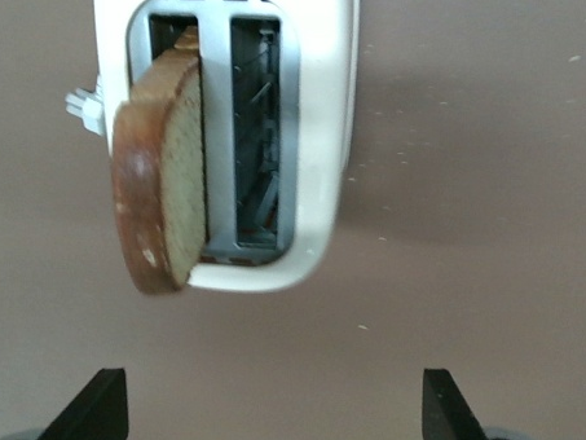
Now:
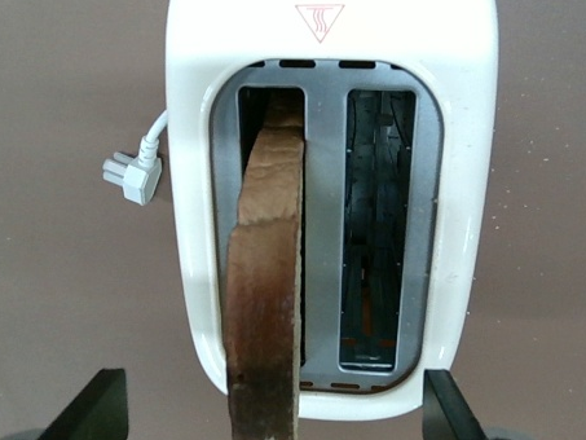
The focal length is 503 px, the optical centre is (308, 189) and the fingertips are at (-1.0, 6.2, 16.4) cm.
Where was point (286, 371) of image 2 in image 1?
[154, 196]
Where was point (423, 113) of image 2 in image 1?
[285, 35]
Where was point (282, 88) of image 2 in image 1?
[183, 17]
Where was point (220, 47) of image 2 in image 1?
out of view
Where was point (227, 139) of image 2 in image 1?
[141, 56]
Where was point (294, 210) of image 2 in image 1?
[172, 95]
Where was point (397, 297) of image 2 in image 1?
[278, 188]
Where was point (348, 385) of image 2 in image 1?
[243, 259]
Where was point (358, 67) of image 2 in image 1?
out of view
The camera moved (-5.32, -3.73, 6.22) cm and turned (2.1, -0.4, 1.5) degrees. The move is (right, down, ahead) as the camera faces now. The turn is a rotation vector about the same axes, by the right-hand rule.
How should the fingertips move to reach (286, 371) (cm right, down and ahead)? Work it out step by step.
Match in image 1: (154, 196)
Lens distortion: small
With the camera's turn undone = (154, 196) rotated by (-2.1, 0.4, -1.5) degrees = (158, 218)
Shift in y = 218 − 371 = -153 px
Pixels from centre = 218 − 189 = 29 px
Depth = (focal length × move down − pixels from centre × move ahead) / shift = (503 × (-3.73) − 29 × 6.22) / (-153) = (-1876.19 − 180.38) / (-153) = -2056.57 / (-153) = 13.4 cm
Right of the camera = (x − centre x) × depth / focal length = (286 − 308) × 13.4 / 503 = -0.6 cm
Down from the camera = (y − centre y) × depth / focal length = (371 − 189) × 13.4 / 503 = 4.8 cm
Offset = (right, down, depth) − fingertips = (-0.6, 4.8, 13.4) − (-1.0, 6.2, 16.4) = (0.4, -1.4, -3.0) cm
Between the fingers? maybe
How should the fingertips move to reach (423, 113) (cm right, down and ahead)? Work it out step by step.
Match in image 1: (285, 35)
Lens distortion: small
With the camera's turn undone = (285, 35) rotated by (-2.1, 0.4, -1.5) degrees = (285, 56)
Shift in x = 285 − 423 = -138 px
Pixels from centre = 285 − 308 = -23 px
Depth = (focal length × move right − pixels from centre × move ahead) / shift = (503 × (-5.32) − (-23) × 6.22) / (-138) = (-2675.96 − (-143.06)) / (-138) = -2532.9 / (-138) = 18.4 cm
Right of the camera = (x − centre x) × depth / focal length = (423 − 308) × 18.4 / 503 = 4.2 cm
Down from the camera = (y − centre y) × depth / focal length = (113 − 189) × 18.4 / 503 = -2.8 cm
Offset = (right, down, depth) − fingertips = (4.2, -2.8, 18.4) − (-1.0, 6.2, 16.4) = (5.2, -9.0, 2.0) cm
Between the fingers? no
